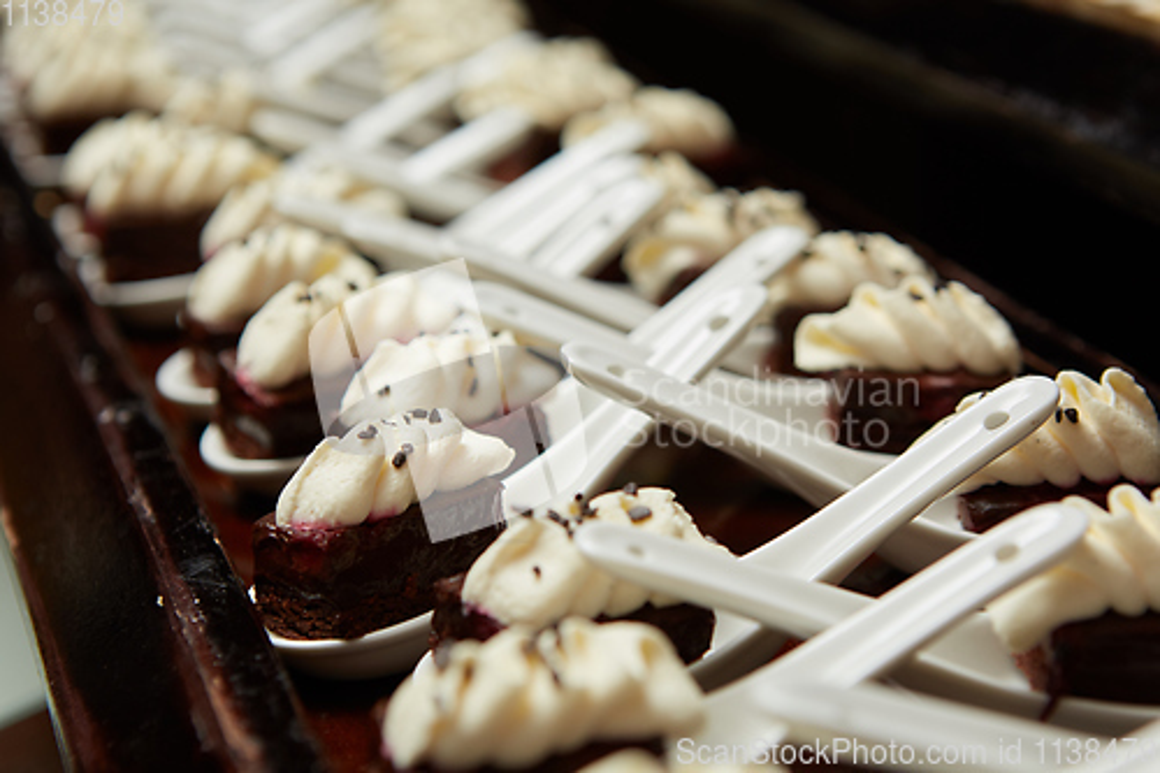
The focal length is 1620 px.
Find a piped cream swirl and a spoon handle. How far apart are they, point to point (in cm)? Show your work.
Piped cream swirl: at (541, 697), depth ≈ 22.9 cm
Spoon handle: at (936, 597), depth ≈ 24.3 cm
Difference in the image plane ≈ 6.0 cm
Depth difference = 24.3 - 22.9 = 1.4 cm
Distance = sqrt(difference in the image plane^2 + depth difference^2) = sqrt(6.0^2 + 1.4^2) = 6.2 cm
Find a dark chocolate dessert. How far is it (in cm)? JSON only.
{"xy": [377, 525], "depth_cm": 28.2}
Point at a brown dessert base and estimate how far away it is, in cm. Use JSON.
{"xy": [486, 625], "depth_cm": 25.6}
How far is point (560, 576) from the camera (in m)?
0.25
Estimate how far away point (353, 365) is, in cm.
31.2
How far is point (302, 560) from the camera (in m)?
0.28
